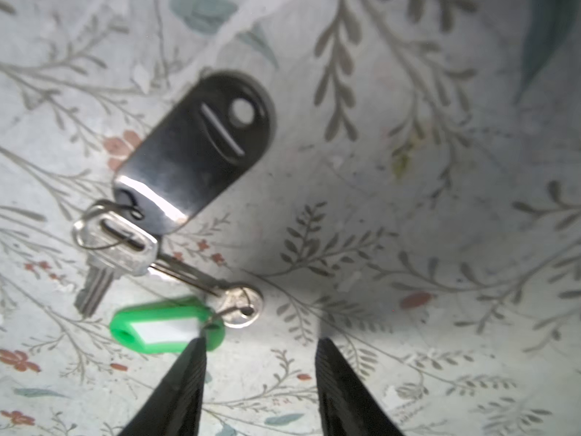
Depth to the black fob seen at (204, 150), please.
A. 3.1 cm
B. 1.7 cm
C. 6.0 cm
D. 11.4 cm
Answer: C.
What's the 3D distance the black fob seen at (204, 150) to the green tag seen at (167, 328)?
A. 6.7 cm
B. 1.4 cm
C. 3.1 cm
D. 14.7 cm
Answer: A.
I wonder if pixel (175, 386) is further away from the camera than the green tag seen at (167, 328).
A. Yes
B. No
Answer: B.
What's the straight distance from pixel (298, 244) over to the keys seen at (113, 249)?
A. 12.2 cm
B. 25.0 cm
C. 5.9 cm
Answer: C.
